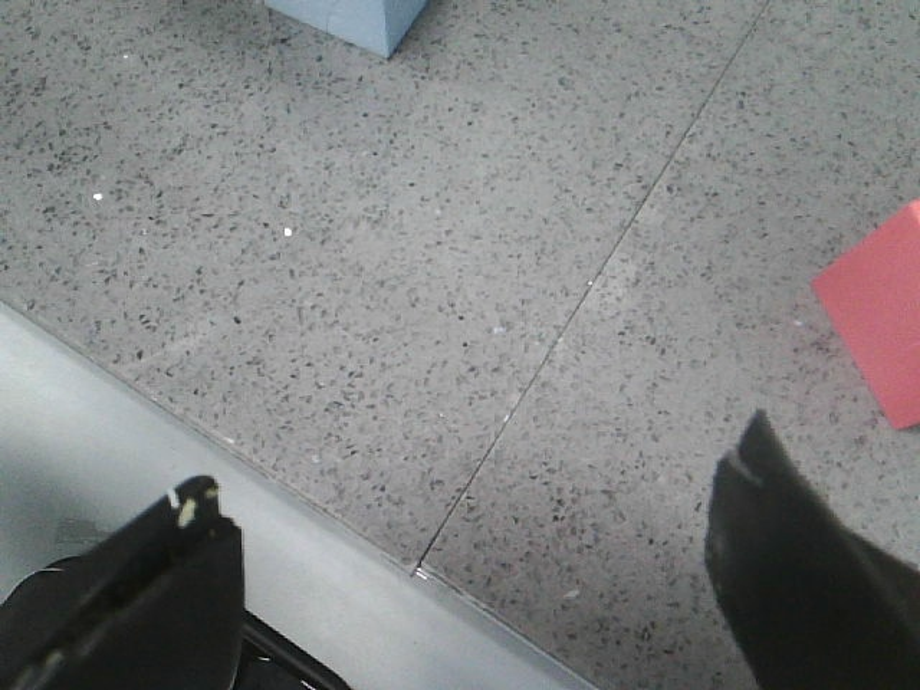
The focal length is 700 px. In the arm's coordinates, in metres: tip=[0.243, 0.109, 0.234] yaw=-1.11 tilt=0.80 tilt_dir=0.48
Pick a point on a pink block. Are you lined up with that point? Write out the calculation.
Pink block: pixel (867, 291)
Where the gripper would land, going straight down: (476, 589)
Offset right in the picture ≈ 0.137 m
Offset up in the picture ≈ 0.091 m
Picture right, in the arm's axes = (cos(yaw), sin(yaw)) = (cos(-1.11), sin(-1.11)) = (0.445, -0.896)
Picture up, in the arm's axes = (-sin(yaw), cos(yaw)) = (0.896, 0.445)
Move = offset right × picture right + offset up × picture up = 0.137 × (0.445, -0.896) + 0.091 × (0.896, 0.445) = (0.143, -0.082) m
Target = tip + move = (0.243, 0.109) + (0.143, -0.082) = (0.386, 0.027) m
Length of the move = √(0.143² + (-0.082)²) = 0.165 m
Lined up (within 0.02 m)? 0.165 ≥ 0.02, so no
